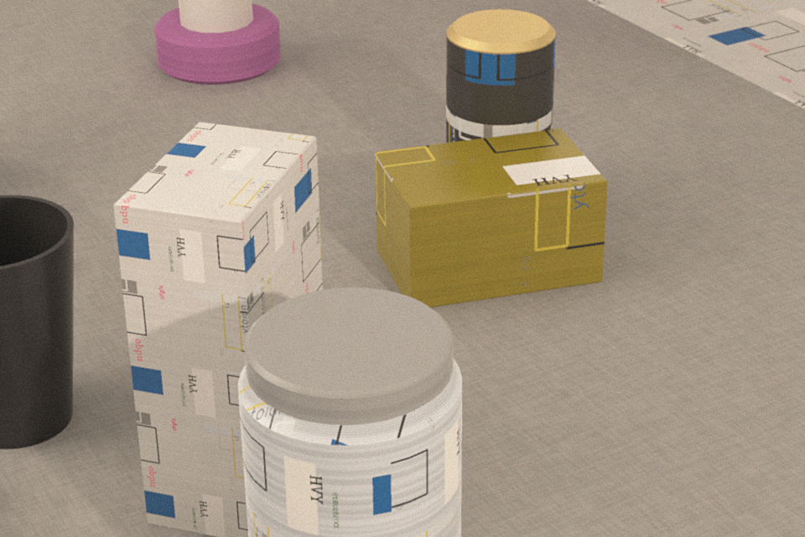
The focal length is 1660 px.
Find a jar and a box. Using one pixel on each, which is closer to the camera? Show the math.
Jar: at (351, 419), depth: about 60.4 cm
Box: at (490, 217), depth: about 93.4 cm
Comparison: 60.4 < 93.4
Closer: jar
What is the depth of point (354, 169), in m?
1.113
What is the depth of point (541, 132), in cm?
100.2
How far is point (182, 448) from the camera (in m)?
0.751
